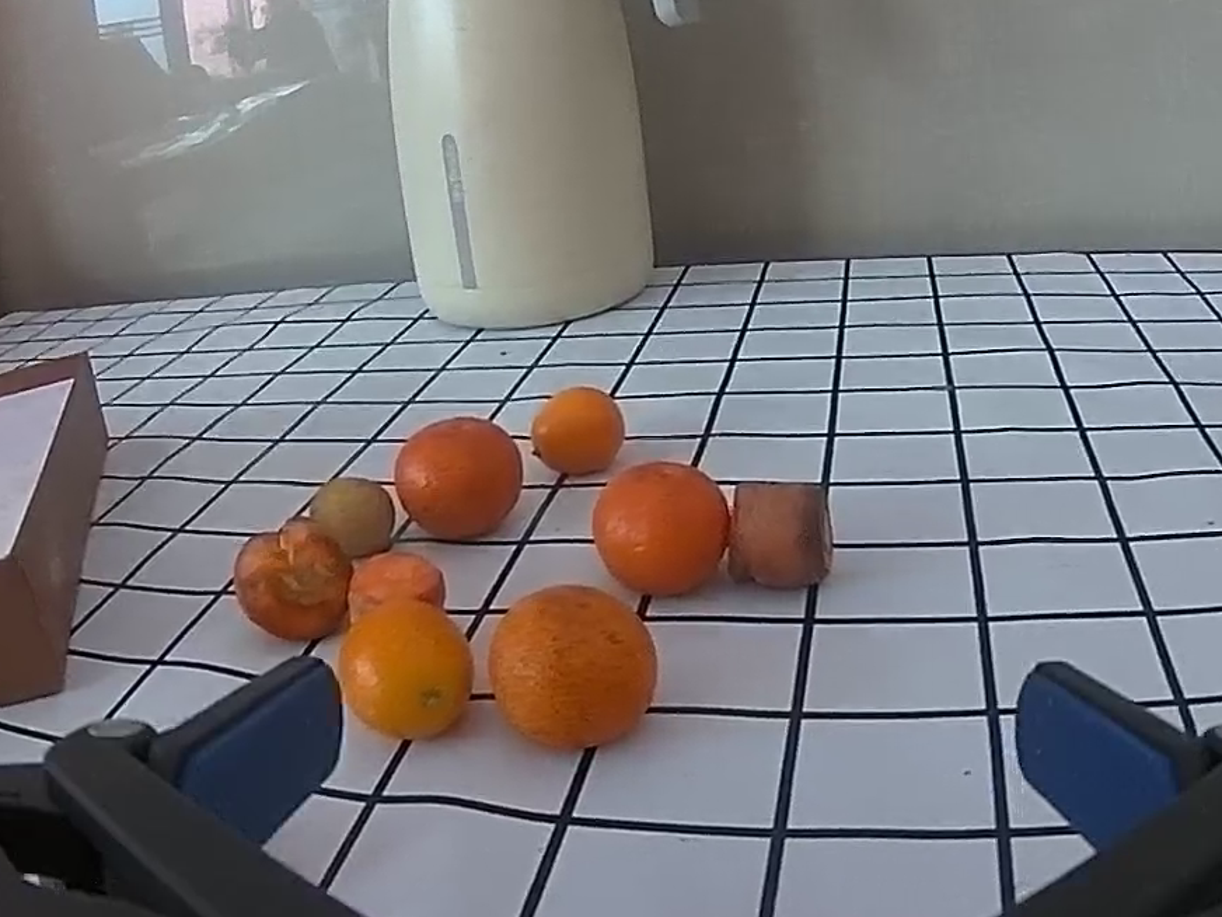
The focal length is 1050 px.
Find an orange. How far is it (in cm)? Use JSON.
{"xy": [571, 656], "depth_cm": 23.2}
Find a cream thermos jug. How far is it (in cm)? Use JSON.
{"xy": [509, 49], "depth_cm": 48.8}
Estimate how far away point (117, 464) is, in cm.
42.6
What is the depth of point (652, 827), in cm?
21.4
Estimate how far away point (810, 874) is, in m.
0.197
